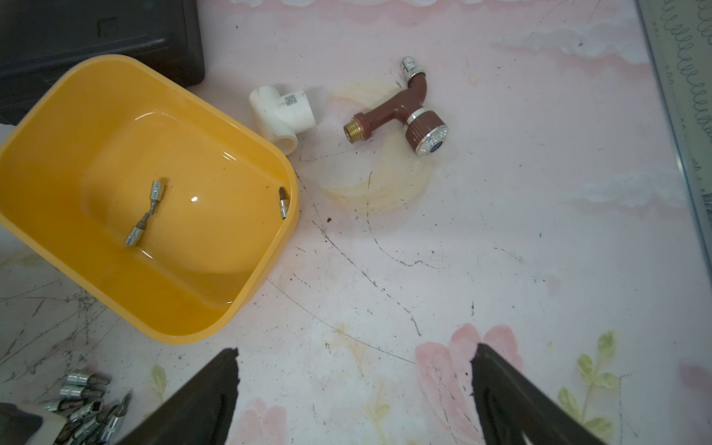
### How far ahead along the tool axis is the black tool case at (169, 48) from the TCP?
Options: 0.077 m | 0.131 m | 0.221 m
0.221 m

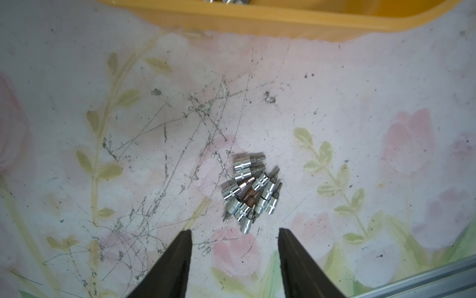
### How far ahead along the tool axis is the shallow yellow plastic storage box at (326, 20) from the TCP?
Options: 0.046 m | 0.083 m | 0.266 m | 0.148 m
0.046 m

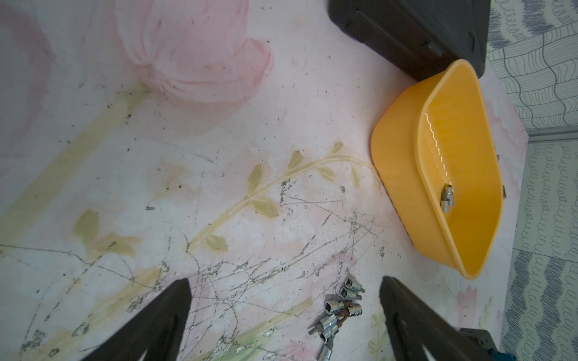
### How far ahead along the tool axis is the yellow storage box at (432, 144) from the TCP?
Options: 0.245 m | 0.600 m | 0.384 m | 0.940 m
0.245 m

